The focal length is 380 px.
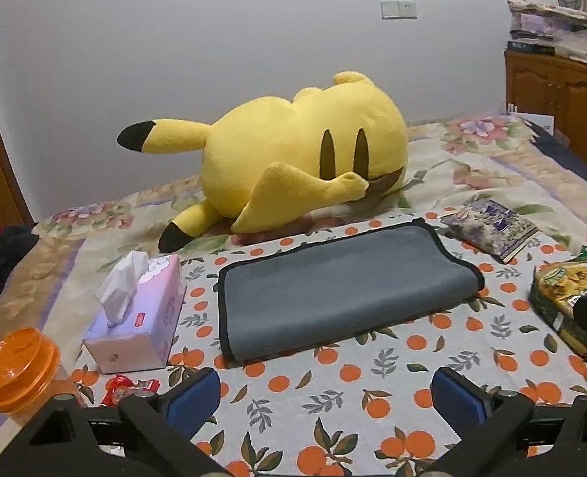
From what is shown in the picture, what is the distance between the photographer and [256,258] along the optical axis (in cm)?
53.5

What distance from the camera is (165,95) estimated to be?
1.528 metres

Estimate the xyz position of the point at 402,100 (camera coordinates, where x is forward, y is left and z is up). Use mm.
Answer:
(1680, -513, 685)

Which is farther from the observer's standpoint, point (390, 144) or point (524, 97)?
point (524, 97)

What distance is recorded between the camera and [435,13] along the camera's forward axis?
1476 millimetres

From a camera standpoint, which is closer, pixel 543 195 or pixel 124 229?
pixel 543 195

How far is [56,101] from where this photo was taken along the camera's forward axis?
1.427 meters

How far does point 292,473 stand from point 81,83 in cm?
178.2

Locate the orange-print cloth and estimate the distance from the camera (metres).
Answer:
[349,391], 0.320 metres

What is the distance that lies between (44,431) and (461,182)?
2.597 ft

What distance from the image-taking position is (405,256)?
47.5 cm

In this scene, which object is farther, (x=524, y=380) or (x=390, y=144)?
(x=390, y=144)

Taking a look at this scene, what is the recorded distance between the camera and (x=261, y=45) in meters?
1.490

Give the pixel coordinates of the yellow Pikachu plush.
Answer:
(295,165)

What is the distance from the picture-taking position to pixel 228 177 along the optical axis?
24.30 inches

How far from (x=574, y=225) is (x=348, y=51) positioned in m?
1.343

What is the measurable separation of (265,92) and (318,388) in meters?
1.502

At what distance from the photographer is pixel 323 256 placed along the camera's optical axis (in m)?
0.512

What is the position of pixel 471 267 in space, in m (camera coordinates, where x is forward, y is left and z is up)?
(0.402, -0.209, -0.030)
